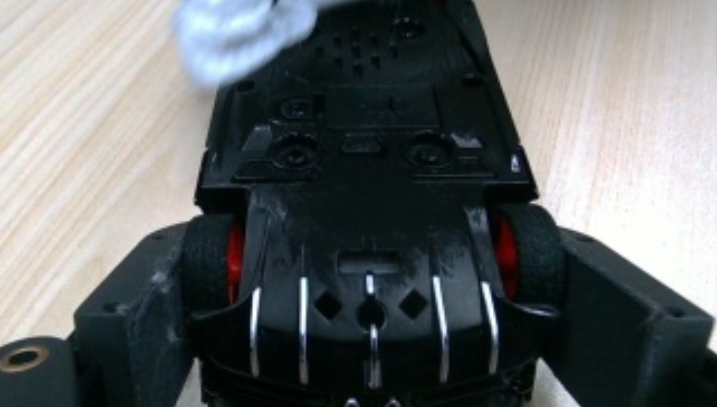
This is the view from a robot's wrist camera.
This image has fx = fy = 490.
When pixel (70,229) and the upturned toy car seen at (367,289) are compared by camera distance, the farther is pixel (70,229).
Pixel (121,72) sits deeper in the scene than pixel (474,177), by 8.9 centimetres.
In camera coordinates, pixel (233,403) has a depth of 8.3 centimetres.
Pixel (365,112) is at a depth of 9.6 centimetres.
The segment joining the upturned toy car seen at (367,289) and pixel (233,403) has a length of 3.4 centimetres.
